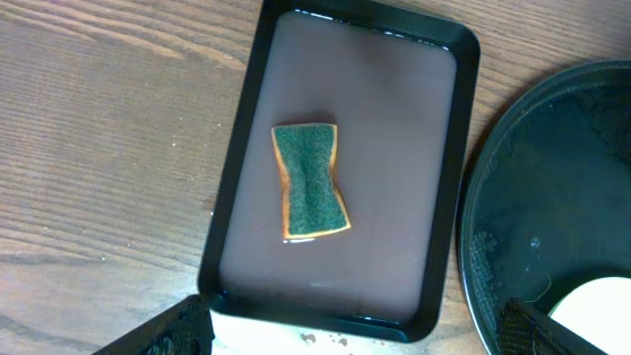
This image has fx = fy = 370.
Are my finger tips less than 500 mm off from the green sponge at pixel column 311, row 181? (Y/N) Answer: Y
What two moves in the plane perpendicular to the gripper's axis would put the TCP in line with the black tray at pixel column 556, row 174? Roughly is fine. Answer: right by 194 mm, down by 72 mm
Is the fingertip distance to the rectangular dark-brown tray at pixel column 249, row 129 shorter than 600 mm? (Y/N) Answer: Y
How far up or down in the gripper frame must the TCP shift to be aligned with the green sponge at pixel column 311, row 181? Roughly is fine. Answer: down by 56 mm
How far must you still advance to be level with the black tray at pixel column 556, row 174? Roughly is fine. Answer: 250 mm
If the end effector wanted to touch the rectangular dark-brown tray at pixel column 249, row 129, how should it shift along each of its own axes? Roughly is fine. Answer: left by 91 mm, down by 23 mm, forward by 235 mm
